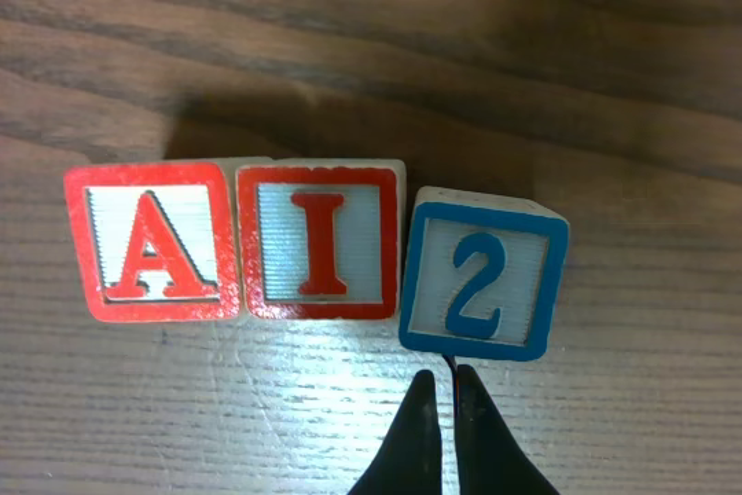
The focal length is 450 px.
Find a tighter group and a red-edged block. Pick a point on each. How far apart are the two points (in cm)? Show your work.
Tighter group: pixel (319, 215), depth ~ 8.2 cm
Red-edged block: pixel (149, 208), depth ~ 8.1 cm
Difference in the image plane ~ 3.1 cm
Depth difference = 8.2 - 8.1 = 0.1 cm
Total distance = sqrt(difference in the image plane**2 + depth difference**2) = sqrt(3.1**2 + 0.1**2) = 3.1 cm
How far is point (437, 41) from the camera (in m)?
0.104
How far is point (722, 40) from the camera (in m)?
0.105
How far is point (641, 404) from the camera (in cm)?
12.5
